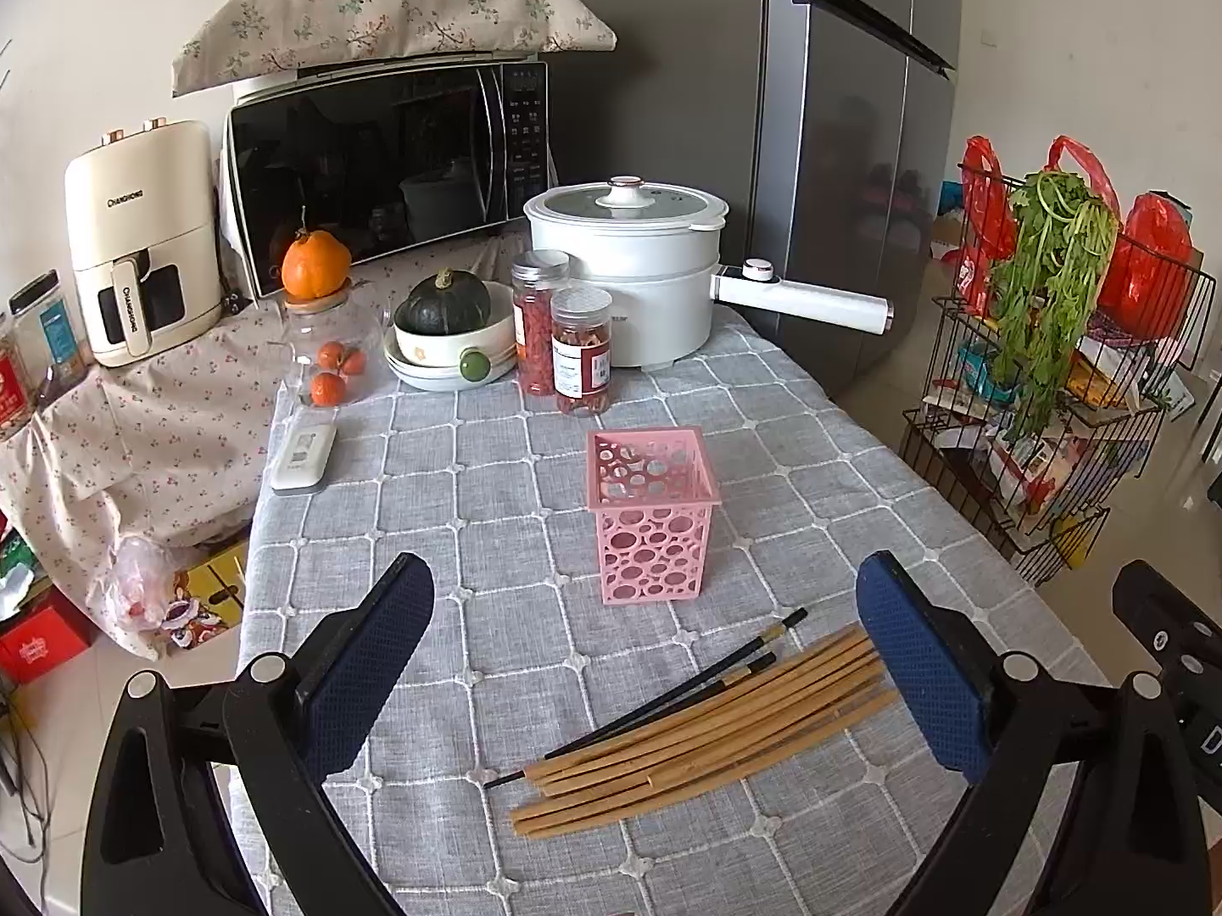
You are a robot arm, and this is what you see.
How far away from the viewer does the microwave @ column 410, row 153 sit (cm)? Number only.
56.4
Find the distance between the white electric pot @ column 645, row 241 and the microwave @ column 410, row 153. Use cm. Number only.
35.2
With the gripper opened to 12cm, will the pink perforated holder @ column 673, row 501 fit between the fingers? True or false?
True.
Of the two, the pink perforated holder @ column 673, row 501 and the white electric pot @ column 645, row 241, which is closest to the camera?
pink perforated holder
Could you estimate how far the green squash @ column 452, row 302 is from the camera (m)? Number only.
0.533
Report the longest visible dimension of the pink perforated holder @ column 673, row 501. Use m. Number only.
0.119
